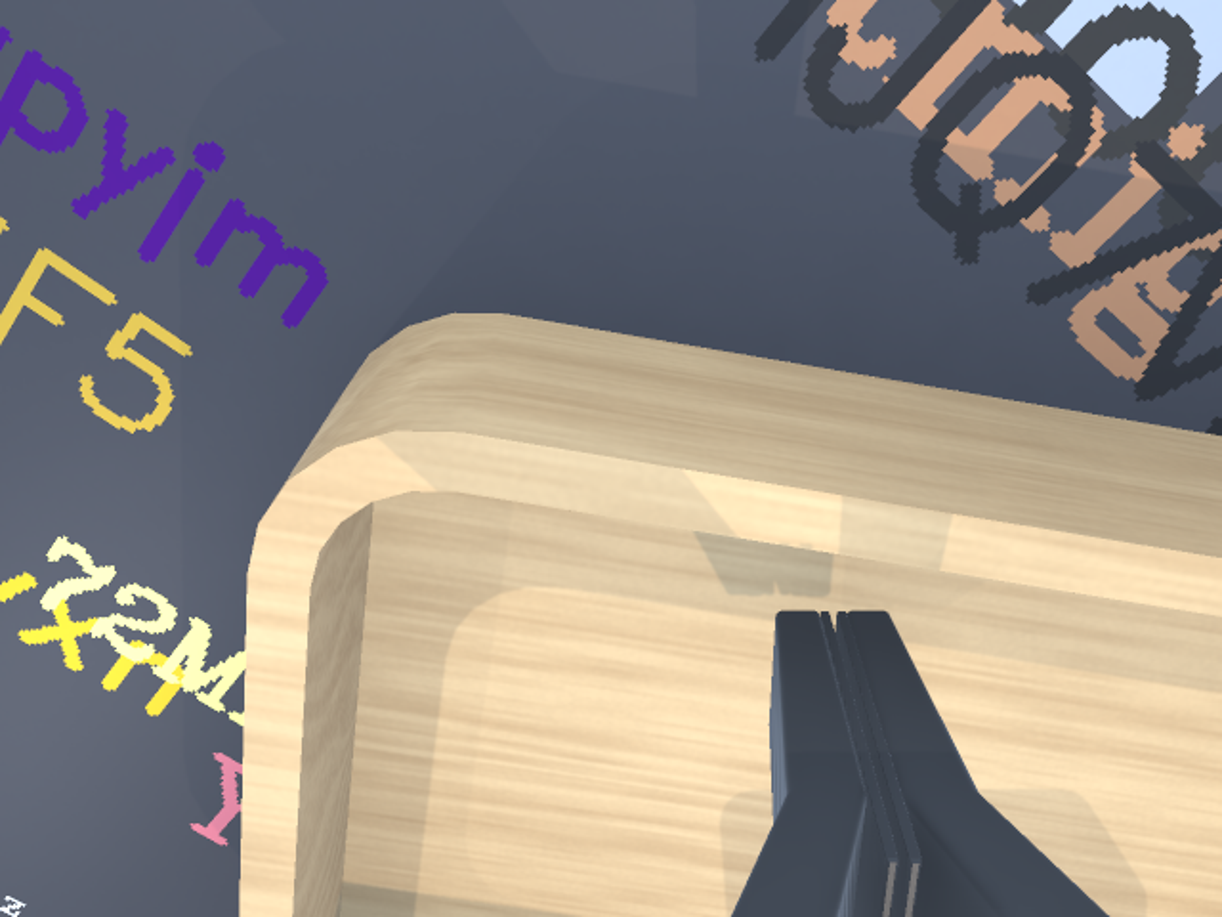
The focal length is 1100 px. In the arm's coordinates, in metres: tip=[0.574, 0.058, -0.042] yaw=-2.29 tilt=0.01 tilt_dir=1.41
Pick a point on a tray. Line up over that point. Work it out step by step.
Tray: at (644, 652)
Going straight down, the gripper lands at: (813, 612)
Error right in the picture ≈ -0.018 m
Error up in the picture ≈ -0.005 m
Picture right, in the arm's axes = (cos(yaw), sin(yaw)) = (cos(-2.29), sin(-2.29)) = (-0.659, -0.752)
Picture up, in the arm's axes = (-sin(yaw), cos(yaw)) = (0.752, -0.659)
Move = error right × picture right + error up × picture up = -0.018 × (-0.659, -0.752) + (-0.005) × (0.752, -0.659) = (0.008, 0.017) m
New position = tip + move = (0.574, 0.058) + (0.008, 0.017) = (0.582, 0.075) m
Length of the move = √(0.008² + 0.017²) = 0.019 m
Lined up to begin with (within 0.02 m)? 0.019 < 0.02, so yes
